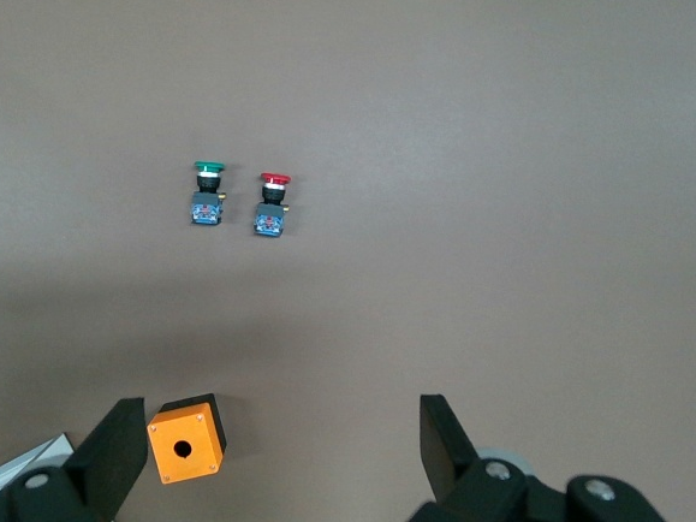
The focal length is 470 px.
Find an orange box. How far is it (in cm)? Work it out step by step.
Position in the image: (184, 438)
Edge pixels: (178, 401), (193, 478)
Apparent size = √((193 - 178)² + (478 - 401)²) = 78 px
Physical size ≈ 9.6 cm
Distance from the camera = focal length × physical size / apparent size = 470 × 9.6 / 78 = 57.8 cm
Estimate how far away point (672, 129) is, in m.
0.60
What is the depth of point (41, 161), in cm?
60.5
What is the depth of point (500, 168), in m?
0.61
